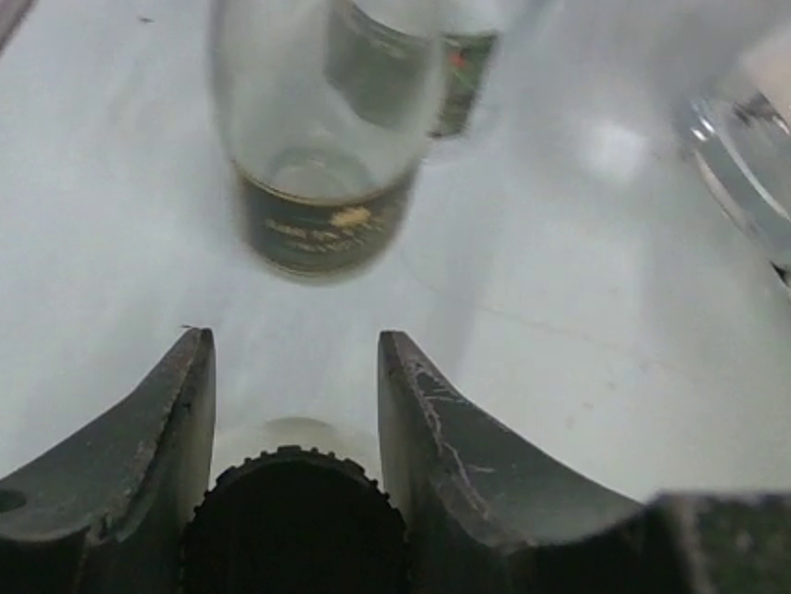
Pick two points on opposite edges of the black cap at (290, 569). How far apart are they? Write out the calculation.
Real size ≈ 2.8 cm
Edges: (183, 569), (406, 569)
Apparent size = 406 - 183 = 223 px
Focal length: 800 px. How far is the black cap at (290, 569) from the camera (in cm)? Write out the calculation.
Distance from the camera = focal length × real size / apparent size = 800 × 2.8 / 223 = 10.0 cm
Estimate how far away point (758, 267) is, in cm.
39.6
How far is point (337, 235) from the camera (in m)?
0.318
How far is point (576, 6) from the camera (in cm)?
45.4
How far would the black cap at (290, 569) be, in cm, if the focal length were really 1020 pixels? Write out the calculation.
Distance from the camera = focal length × real size / apparent size = 1020 × 2.8 / 223 = 12.8 cm
